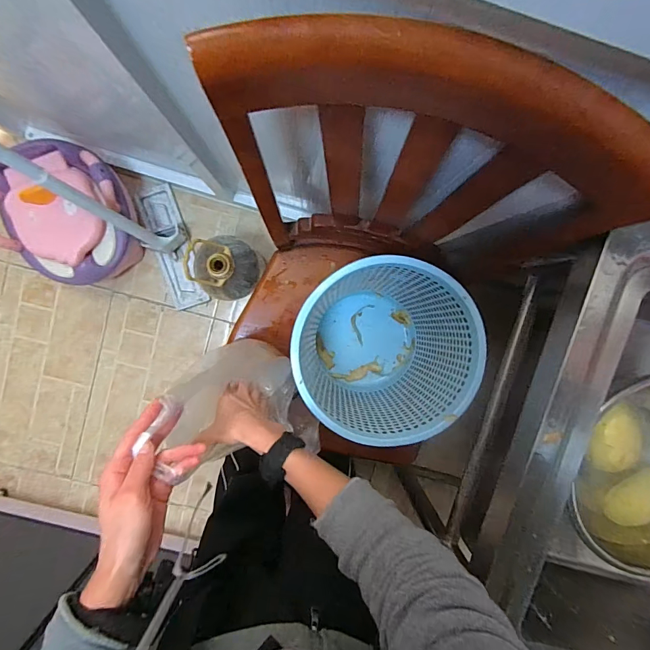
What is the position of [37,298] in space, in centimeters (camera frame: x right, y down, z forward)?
(-84.8, -7.7, 117.4)

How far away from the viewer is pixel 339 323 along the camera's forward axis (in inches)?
30.62

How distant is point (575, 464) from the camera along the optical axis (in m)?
0.46

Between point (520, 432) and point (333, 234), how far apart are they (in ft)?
1.46

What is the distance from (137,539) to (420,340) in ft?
1.82

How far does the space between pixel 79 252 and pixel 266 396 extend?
735 mm

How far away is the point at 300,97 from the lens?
0.38 metres

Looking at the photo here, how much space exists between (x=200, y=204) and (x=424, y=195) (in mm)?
830

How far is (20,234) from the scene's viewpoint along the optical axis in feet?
3.17

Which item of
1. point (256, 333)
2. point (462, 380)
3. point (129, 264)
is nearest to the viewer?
point (462, 380)

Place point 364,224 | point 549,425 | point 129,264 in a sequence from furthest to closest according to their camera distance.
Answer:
point 129,264 > point 364,224 > point 549,425

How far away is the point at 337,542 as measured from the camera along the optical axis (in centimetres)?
37.4

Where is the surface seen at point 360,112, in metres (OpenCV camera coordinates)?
(0.036, -0.215, 0.411)

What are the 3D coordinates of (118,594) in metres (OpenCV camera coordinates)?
(-0.171, 0.224, 0.318)

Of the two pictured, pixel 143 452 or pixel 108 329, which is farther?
pixel 108 329

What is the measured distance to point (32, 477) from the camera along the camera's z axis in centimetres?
123.7

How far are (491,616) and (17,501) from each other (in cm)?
152.4

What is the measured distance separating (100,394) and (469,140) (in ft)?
3.98

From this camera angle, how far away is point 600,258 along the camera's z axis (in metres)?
0.43

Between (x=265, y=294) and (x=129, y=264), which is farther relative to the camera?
(x=129, y=264)

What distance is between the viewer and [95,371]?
1.20m

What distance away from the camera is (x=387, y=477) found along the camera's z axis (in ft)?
4.08

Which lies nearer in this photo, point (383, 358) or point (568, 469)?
point (568, 469)
